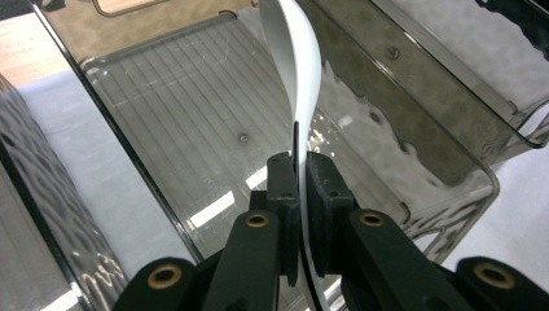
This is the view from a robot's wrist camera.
1. Point column 93, row 294 further away than the bin floor at pixel column 188, row 117?
A: No
B: Yes
A: No
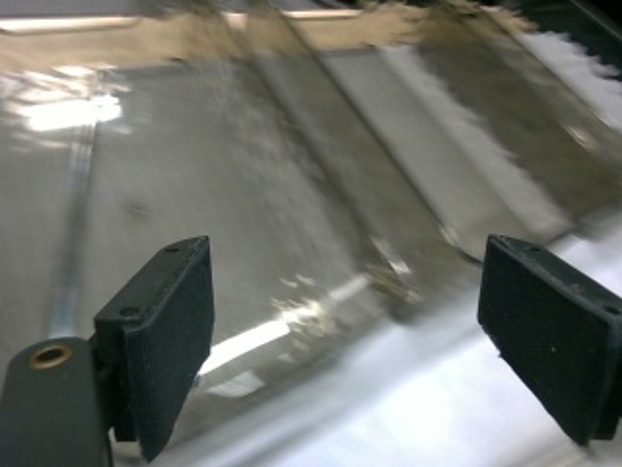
2. Point column 236, row 195 further away than point column 158, row 343?
A: Yes
B: No
A: Yes
